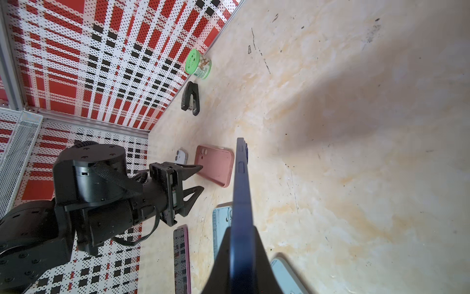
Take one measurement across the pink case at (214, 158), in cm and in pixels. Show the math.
True size: about 8.0 cm
Edges: (210, 180), (217, 146)
Size in pixels = sqrt((217 - 210)^2 + (180 - 146)^2) = 35 px
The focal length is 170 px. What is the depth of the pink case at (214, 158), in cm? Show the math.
Depth = focal length * true size / size in pixels = 170 * 8.0 / 35 = 38.9 cm
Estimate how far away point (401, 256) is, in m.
0.155
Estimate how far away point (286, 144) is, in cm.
26.6
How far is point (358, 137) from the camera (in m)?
0.195
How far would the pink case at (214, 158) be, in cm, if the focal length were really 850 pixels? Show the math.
Depth = focal length * true size / size in pixels = 850 * 8.0 / 35 = 194.3 cm
